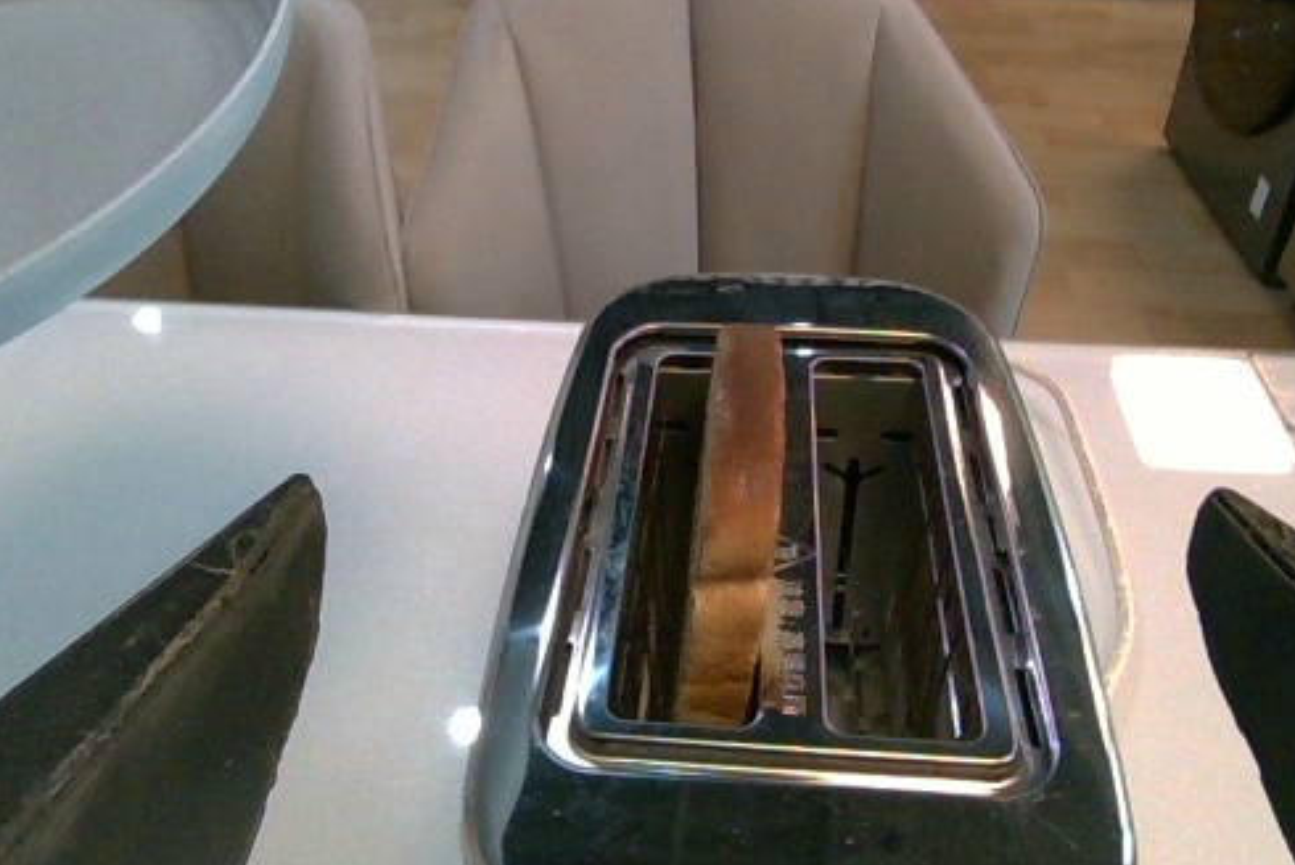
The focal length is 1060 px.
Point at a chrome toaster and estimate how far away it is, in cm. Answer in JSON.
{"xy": [802, 802], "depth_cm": 22.8}
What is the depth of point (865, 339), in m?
0.373
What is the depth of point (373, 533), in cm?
56.1
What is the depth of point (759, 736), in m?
0.243
